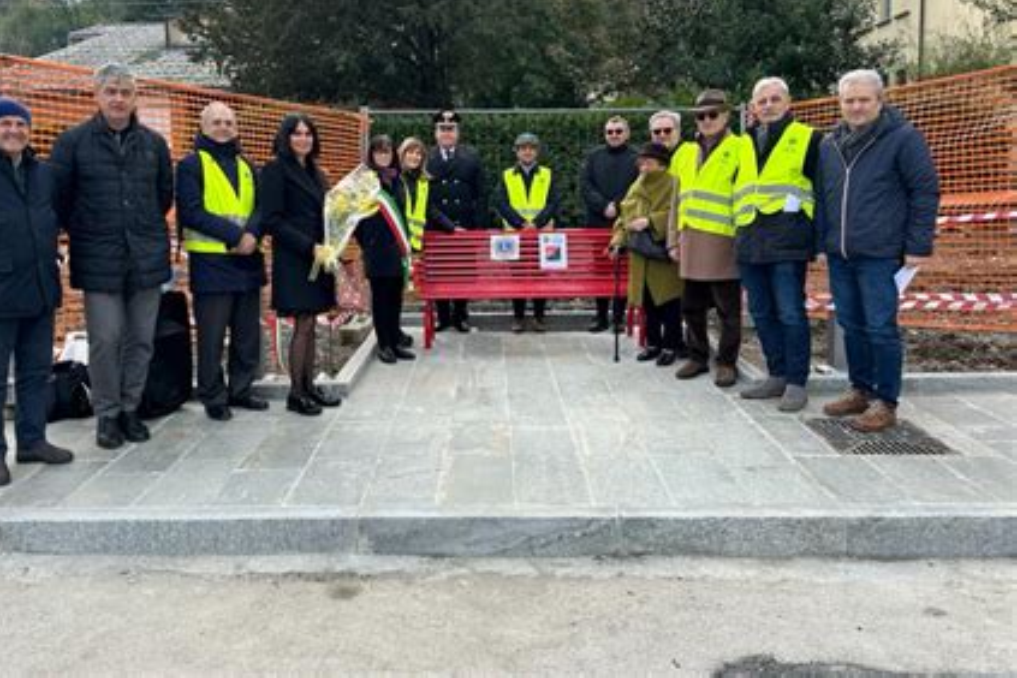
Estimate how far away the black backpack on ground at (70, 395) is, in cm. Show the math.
Endpoints: (70, 360), (70, 419)
True size: about 36.1 cm
Size in the image = 419 - 360 = 59 px
Focal length: about 880 px
Depth = focal length * true size / size in the image = 880 * 36.1 / 59 = 538.4 cm
